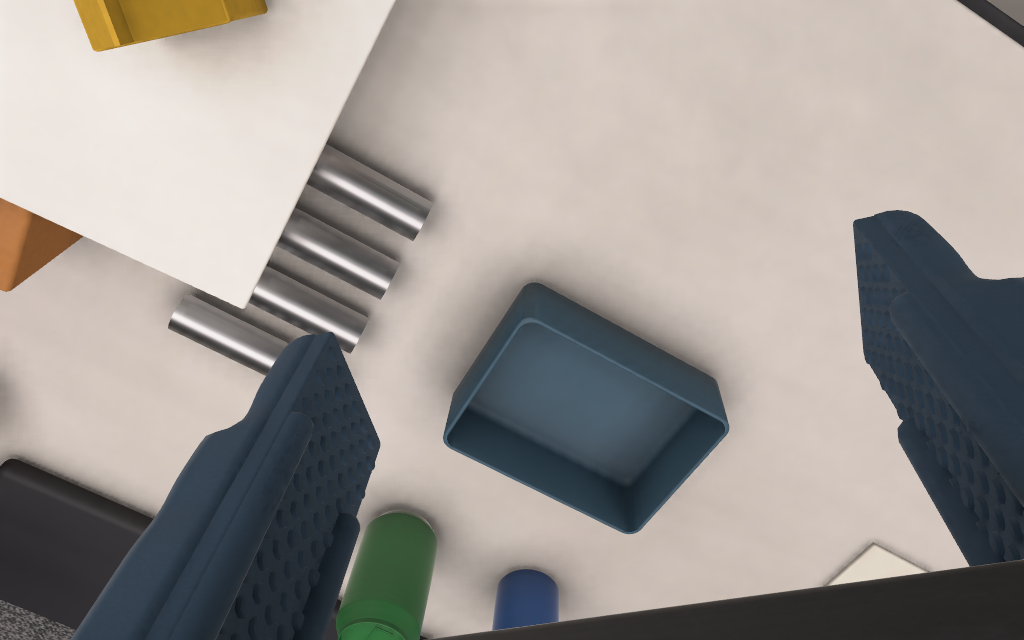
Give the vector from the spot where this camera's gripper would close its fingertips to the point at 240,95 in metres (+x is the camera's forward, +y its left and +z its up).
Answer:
(0.274, 0.158, 0.122)

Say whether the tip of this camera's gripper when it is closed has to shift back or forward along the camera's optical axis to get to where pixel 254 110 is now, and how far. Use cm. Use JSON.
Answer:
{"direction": "forward", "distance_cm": 27.8}

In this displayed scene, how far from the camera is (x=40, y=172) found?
1.426 feet

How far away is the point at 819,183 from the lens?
0.506 m

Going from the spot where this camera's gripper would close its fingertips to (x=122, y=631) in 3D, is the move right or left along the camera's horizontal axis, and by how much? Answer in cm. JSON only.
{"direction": "left", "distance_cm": 6.1}

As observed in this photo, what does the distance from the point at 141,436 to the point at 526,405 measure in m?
0.309

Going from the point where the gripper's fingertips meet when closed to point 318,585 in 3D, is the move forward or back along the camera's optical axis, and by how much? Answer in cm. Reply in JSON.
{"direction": "back", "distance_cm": 2.6}

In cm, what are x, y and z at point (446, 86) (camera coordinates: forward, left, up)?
(49.2, 4.0, 14.2)

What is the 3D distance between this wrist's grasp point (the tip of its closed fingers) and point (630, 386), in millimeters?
440

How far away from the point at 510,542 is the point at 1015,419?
61.2 centimetres

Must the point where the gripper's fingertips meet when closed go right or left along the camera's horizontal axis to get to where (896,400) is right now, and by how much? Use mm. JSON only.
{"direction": "right", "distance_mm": 48}

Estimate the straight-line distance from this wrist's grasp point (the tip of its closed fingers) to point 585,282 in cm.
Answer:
40.0

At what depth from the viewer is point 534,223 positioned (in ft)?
1.745

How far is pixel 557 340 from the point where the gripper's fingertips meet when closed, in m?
0.418

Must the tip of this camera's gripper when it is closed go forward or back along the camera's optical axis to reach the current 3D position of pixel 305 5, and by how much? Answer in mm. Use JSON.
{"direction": "forward", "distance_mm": 259}

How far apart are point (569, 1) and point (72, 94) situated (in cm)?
27.2

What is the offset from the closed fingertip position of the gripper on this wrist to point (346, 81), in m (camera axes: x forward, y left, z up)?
(0.276, 0.103, 0.130)

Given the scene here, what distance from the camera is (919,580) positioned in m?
0.061

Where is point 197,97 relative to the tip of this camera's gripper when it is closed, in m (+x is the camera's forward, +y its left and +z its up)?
(0.273, 0.180, 0.121)

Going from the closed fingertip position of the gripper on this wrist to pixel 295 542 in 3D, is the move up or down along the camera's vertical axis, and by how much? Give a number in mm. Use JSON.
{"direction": "down", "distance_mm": 30}
